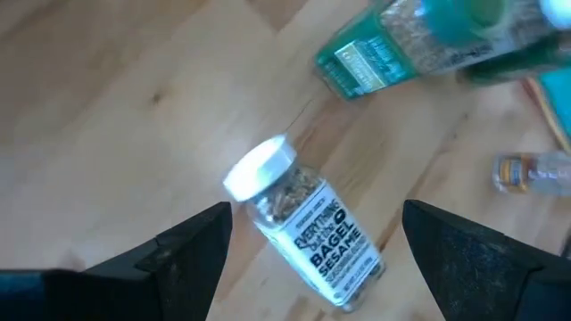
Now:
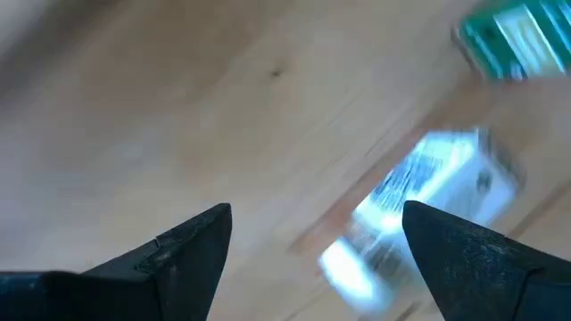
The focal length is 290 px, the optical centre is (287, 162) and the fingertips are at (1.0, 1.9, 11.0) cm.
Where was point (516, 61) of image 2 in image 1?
[358, 84]
